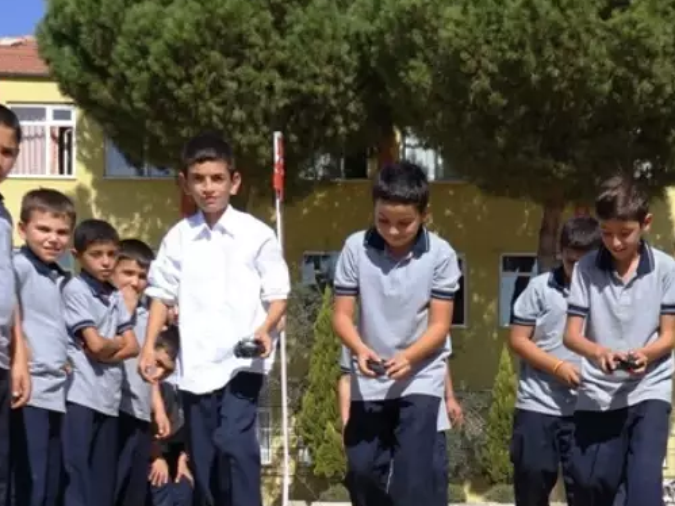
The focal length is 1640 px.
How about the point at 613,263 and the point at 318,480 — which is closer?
the point at 613,263

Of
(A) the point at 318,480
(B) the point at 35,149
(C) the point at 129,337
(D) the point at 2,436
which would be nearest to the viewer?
(D) the point at 2,436

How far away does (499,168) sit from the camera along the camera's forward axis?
30.5m

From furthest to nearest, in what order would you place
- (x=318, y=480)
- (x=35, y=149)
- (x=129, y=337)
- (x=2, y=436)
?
(x=35, y=149), (x=318, y=480), (x=129, y=337), (x=2, y=436)

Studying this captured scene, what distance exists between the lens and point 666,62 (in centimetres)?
2953

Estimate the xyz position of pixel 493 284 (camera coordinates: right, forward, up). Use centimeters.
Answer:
(330, 3502, -68)

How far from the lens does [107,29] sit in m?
31.4

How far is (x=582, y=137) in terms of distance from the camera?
30.2m

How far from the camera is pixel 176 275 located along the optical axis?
26.9ft

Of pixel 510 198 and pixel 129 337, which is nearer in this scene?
pixel 129 337

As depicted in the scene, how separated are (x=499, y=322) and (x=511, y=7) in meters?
7.76

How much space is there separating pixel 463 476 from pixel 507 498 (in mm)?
1669

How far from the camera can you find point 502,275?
3516 cm

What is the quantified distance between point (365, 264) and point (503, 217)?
2765cm

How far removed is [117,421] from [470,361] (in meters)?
25.5

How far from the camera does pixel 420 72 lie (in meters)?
30.3

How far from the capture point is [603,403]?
25.4 feet

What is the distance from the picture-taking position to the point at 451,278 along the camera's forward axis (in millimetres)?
7821

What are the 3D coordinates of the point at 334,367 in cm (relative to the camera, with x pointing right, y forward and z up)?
(-5, 2960, -206)

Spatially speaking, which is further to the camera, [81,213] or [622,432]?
[81,213]

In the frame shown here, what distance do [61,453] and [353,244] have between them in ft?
6.64

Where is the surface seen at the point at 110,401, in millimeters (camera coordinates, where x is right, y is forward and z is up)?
(-1265, 9097, -825)

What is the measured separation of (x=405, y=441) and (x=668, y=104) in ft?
76.7
